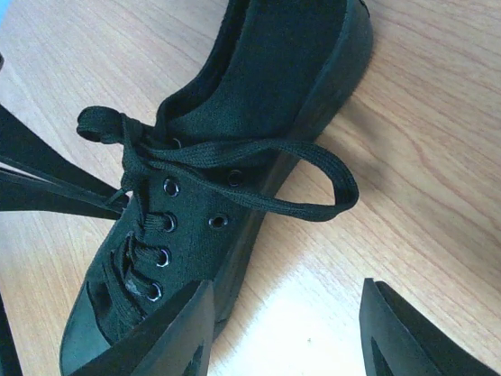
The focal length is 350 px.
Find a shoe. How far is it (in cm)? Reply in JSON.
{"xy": [206, 170], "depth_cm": 14.3}
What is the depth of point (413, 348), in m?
0.059
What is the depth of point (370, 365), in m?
0.084
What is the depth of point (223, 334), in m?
0.189
